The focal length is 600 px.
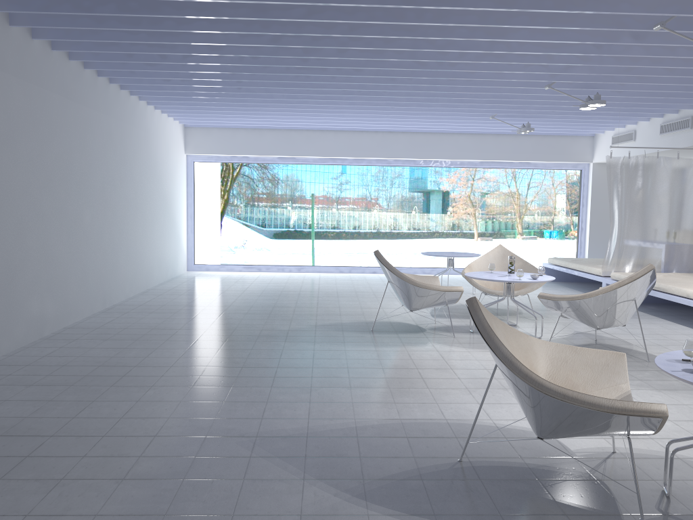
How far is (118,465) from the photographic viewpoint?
2.63m

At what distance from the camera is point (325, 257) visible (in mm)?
12156

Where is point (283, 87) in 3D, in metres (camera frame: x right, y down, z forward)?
(-0.69, -1.92, 6.65)

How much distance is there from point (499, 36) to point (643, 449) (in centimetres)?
316

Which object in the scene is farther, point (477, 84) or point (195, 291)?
point (195, 291)

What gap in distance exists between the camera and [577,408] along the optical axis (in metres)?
2.18

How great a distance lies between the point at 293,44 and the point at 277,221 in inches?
286

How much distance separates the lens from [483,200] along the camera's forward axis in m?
12.2

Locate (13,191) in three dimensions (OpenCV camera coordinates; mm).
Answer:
(-2546, -525, 4584)

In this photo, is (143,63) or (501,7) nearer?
(501,7)

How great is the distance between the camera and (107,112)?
21.4 feet

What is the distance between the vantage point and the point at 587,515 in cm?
227

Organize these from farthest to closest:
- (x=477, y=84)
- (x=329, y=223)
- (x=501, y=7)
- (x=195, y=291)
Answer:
(x=329, y=223) → (x=195, y=291) → (x=477, y=84) → (x=501, y=7)

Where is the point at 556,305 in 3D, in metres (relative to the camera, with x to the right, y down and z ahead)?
(1.71, 0.37, 4.88)

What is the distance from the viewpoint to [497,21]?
4271mm

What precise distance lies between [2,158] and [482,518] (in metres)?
4.12

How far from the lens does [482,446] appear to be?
291 cm

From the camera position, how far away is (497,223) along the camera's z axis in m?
12.2

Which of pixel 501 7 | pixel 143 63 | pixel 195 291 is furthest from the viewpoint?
pixel 195 291

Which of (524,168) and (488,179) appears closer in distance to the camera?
(524,168)

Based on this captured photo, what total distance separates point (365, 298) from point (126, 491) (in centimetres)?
540

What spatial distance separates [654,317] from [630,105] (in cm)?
272

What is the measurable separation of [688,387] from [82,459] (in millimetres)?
3673
